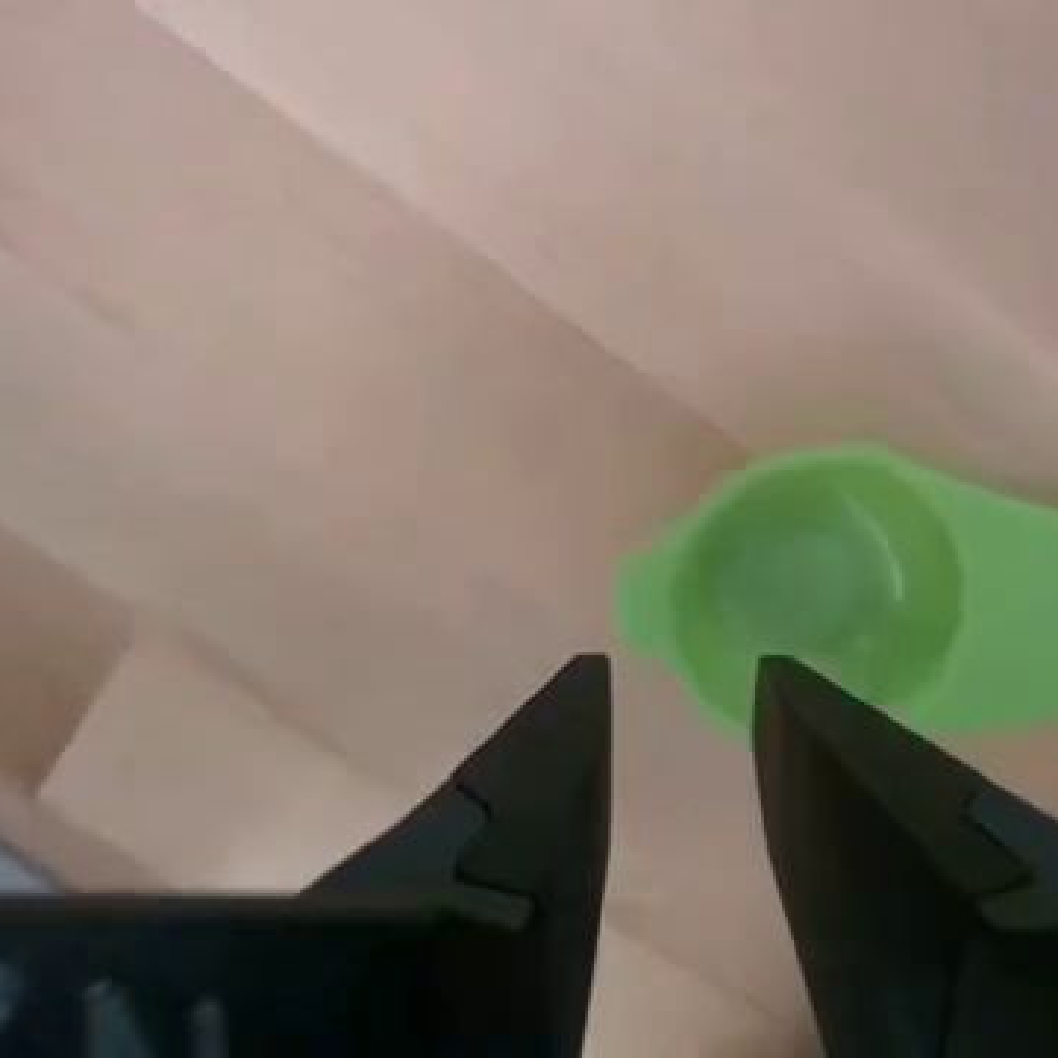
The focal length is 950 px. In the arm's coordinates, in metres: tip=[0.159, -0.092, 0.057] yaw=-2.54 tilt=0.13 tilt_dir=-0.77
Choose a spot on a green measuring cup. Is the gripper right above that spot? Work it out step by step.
Green measuring cup: pixel (956, 598)
Spot straight below the gripper: (674, 563)
Gap right in the picture ≈ 0.048 m
Gap up in the picture ≈ -0.005 m
Picture right, in the arm's axes = (cos(yaw), sin(yaw)) = (cos(-2.54), sin(-2.54)) = (-0.824, -0.566)
Picture up, in the arm's axes = (-sin(yaw), cos(yaw)) = (0.566, -0.824)
Move = gap right × picture right + gap up × picture up = 0.048 × (-0.824, -0.566) + (-0.005) × (0.566, -0.824) = (-0.042, -0.023) m
Target = tip + move = (0.159, -0.092) + (-0.042, -0.023) = (0.117, -0.115) m
Distance to move = √((-0.042)² + (-0.023)²) = 0.048 m
Lined up (within 0.02 m)? 0.048 ≥ 0.02, so no
